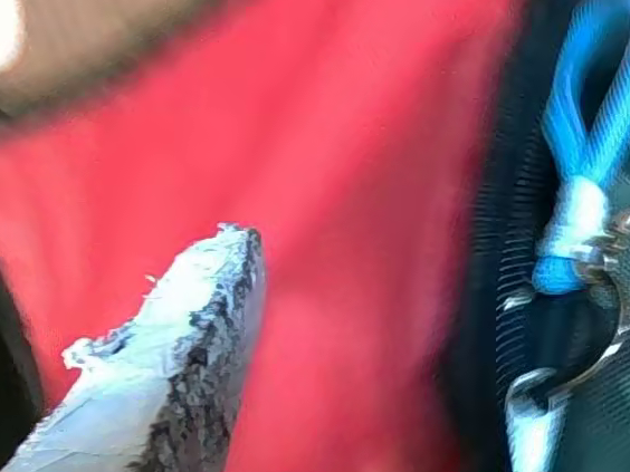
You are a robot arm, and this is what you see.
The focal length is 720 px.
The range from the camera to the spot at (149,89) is 30.5 centimeters.
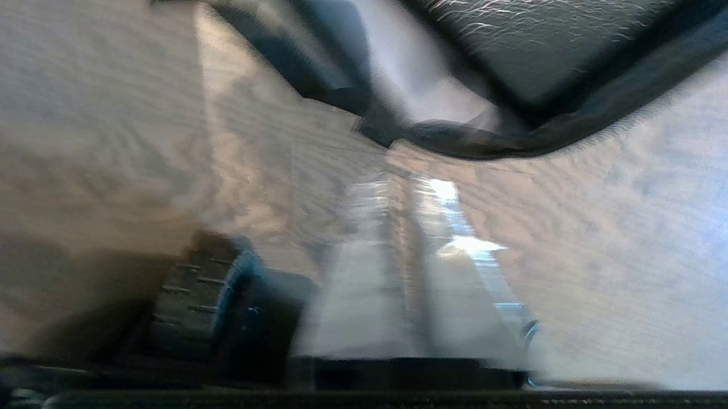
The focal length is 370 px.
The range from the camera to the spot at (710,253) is 37.2 centimeters.
